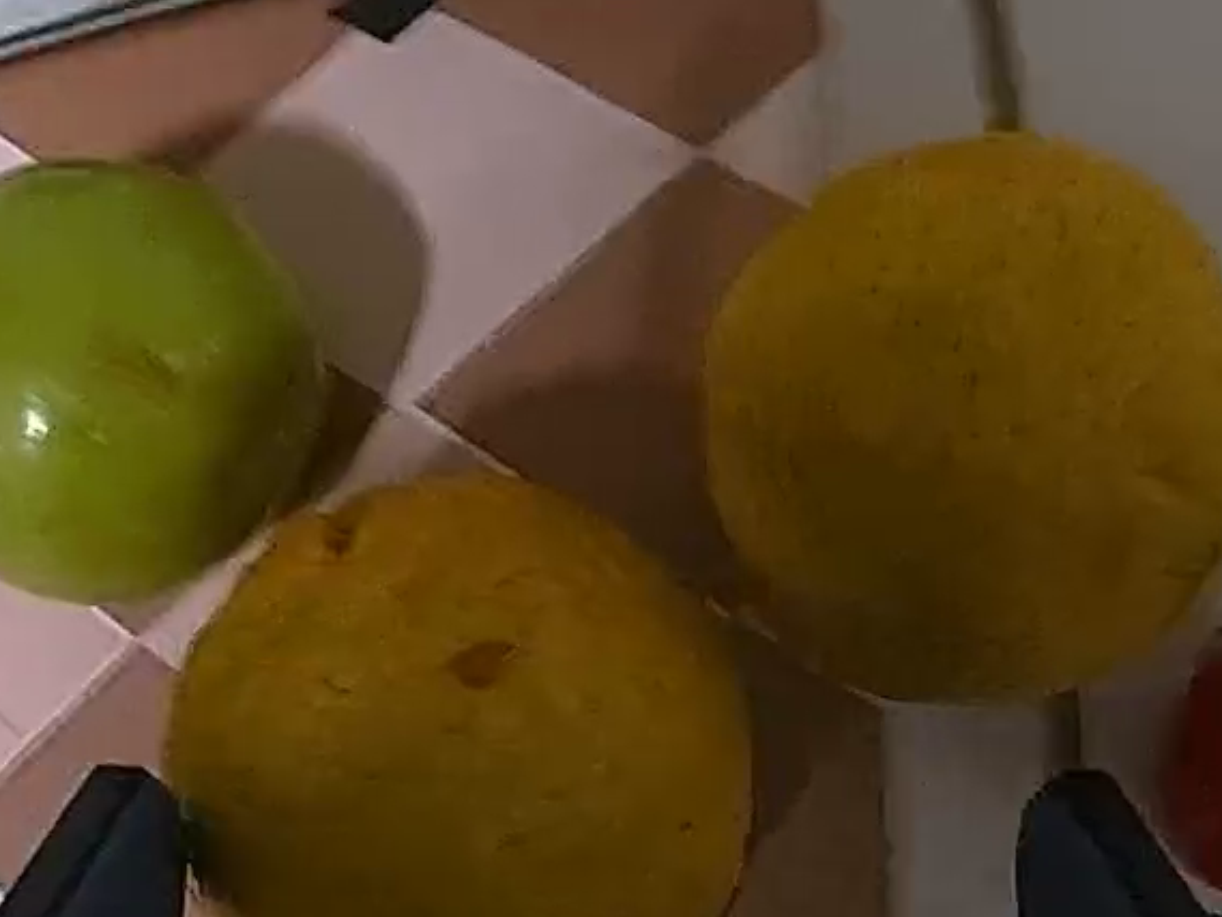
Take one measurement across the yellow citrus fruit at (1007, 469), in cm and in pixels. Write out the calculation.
Real size ≈ 5.4 cm
Edge pixels: (861, 169), (1105, 668)
Size in the image = √((1105 − 861)² + (668 − 169)²) = 555 px
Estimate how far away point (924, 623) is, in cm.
12.0
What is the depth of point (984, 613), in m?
0.118
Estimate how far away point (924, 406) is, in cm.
11.4
